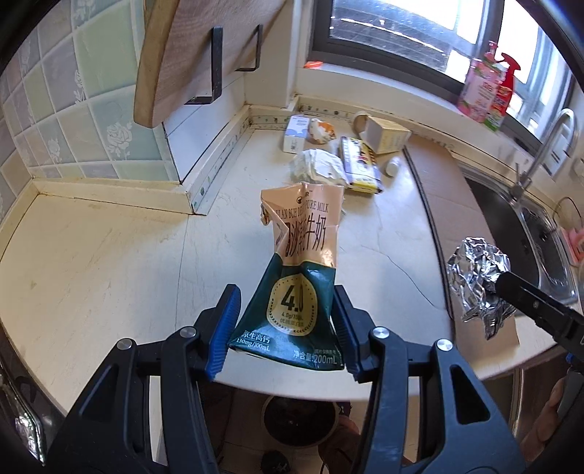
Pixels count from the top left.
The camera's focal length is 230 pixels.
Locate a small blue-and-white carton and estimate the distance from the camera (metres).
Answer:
(x=295, y=135), 0.357 meters
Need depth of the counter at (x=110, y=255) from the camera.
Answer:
About 0.232 meters from the camera.
